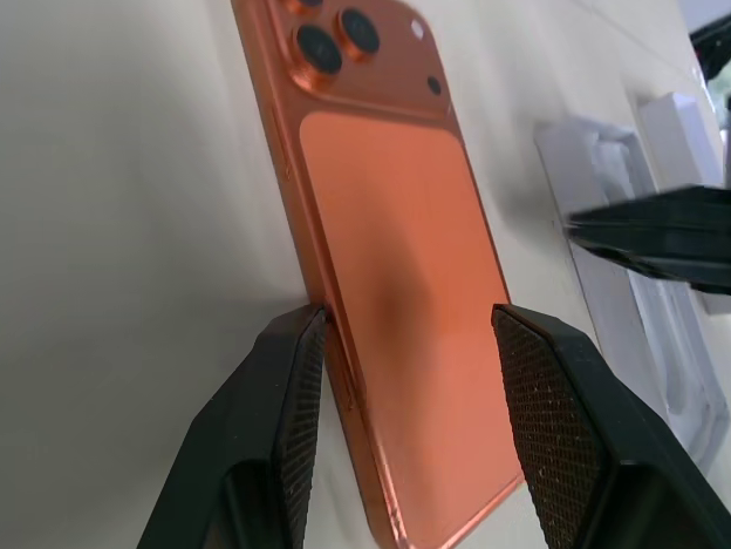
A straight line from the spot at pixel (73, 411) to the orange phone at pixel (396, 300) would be 0.07 metres long.
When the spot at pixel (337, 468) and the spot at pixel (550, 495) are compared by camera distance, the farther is the spot at pixel (337, 468).
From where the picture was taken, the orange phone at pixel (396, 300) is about 0.11 metres away.
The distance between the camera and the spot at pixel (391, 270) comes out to 0.12 metres.
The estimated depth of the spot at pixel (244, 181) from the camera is 0.11 metres.
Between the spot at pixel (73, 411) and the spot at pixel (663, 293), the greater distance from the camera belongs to the spot at pixel (663, 293).
